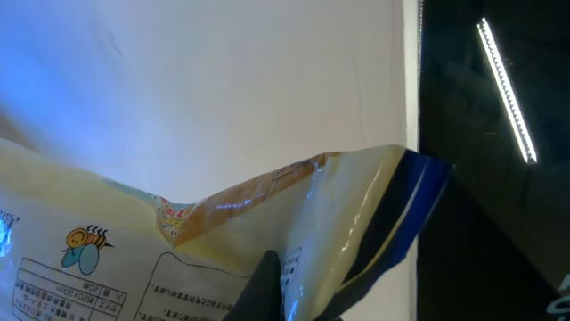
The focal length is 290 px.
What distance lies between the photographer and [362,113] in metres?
0.203

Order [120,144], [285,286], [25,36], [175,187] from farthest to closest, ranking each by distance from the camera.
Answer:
[175,187]
[120,144]
[25,36]
[285,286]

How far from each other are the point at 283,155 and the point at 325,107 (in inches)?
1.89

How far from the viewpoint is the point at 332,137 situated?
0.213 metres

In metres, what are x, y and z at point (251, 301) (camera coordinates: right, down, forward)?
(-0.007, 0.030, 0.062)

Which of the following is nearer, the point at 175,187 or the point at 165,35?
the point at 165,35

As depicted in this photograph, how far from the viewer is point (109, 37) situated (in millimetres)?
166

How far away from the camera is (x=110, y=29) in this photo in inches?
6.43

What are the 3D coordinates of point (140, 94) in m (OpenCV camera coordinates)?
(-0.092, -0.042, 0.186)

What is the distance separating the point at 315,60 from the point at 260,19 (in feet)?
0.135

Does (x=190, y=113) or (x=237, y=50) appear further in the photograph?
(x=190, y=113)

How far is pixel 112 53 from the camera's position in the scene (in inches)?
6.71

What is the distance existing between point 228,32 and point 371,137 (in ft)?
0.404

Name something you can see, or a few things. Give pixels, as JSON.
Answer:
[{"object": "yellow packet", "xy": [223, 241]}]

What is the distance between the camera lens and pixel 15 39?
0.533ft

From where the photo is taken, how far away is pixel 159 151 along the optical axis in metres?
0.210

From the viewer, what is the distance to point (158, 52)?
0.564ft

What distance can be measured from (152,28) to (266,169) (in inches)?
4.73
